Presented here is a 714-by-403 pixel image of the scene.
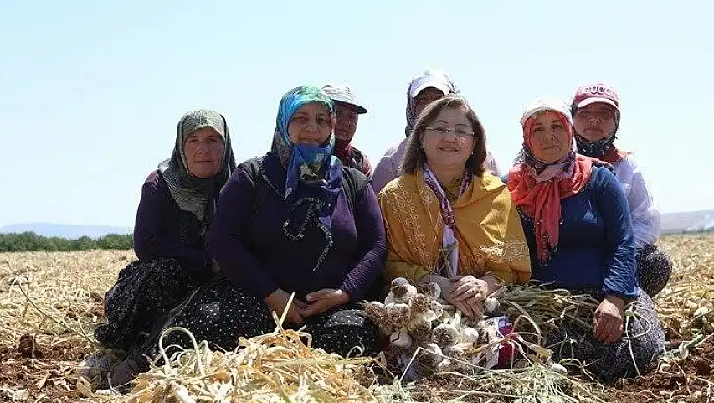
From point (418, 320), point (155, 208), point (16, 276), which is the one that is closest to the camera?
point (418, 320)

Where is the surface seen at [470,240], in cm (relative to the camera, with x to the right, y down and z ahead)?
(65, 22, 461)

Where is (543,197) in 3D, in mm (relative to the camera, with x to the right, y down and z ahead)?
(1109, -25, 4760)

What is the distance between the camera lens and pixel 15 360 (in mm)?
4983

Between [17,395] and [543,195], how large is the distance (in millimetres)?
3106

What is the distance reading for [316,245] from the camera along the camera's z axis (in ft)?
14.8

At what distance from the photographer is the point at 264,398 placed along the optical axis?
3.01 metres

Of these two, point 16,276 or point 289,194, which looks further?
point 16,276

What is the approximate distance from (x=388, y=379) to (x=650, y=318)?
5.32 ft

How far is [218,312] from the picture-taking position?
433cm

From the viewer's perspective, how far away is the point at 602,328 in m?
4.46

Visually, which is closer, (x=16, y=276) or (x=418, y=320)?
(x=418, y=320)

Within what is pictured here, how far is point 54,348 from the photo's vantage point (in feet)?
17.5

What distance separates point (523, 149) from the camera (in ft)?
16.4

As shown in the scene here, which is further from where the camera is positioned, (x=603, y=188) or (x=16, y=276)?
(x=16, y=276)

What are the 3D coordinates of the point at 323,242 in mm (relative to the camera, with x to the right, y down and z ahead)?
(-187, 229, 4513)

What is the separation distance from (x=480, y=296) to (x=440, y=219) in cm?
52

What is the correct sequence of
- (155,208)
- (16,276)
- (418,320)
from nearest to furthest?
(418,320)
(155,208)
(16,276)

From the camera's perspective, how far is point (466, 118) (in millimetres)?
4668

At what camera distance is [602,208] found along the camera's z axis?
474cm

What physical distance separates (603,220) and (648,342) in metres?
0.73

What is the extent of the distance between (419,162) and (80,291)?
3.70 m

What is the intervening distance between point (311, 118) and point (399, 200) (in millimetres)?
710
